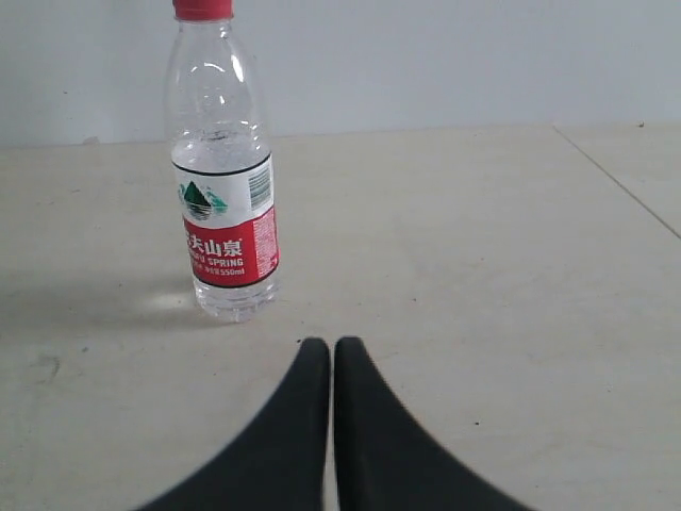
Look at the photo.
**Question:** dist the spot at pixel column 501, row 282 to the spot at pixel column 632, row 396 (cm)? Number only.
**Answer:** 12.4

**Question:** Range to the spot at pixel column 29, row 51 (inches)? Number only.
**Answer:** 23.5

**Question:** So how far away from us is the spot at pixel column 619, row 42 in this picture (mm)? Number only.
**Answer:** 640

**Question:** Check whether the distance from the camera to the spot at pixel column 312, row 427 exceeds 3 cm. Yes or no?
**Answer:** yes

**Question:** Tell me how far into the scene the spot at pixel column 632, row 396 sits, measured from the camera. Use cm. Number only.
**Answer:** 32.9

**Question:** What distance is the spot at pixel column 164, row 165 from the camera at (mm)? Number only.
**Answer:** 616

